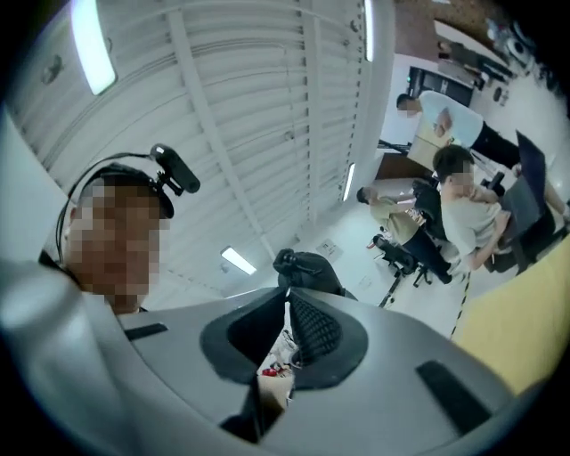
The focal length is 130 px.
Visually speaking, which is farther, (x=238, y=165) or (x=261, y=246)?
(x=261, y=246)

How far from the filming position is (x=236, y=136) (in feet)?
4.634

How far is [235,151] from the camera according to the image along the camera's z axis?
153.1 cm

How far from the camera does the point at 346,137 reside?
2726 mm

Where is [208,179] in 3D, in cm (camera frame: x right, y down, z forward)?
(-99.5, -55.5, 153.5)

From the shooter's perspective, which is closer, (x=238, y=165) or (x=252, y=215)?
(x=238, y=165)

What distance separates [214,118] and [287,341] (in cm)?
326.7

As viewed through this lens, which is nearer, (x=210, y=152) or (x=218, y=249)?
(x=210, y=152)

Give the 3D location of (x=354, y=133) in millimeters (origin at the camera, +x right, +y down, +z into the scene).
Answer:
(1698, -2239, 2777)

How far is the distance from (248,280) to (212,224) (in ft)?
7.156

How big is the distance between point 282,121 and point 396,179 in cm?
600.4

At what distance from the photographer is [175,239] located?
1666mm

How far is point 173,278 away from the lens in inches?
72.70

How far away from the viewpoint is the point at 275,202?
264.5 cm

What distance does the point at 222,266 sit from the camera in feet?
7.191

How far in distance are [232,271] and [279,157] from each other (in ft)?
9.167

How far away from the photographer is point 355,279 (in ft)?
9.601
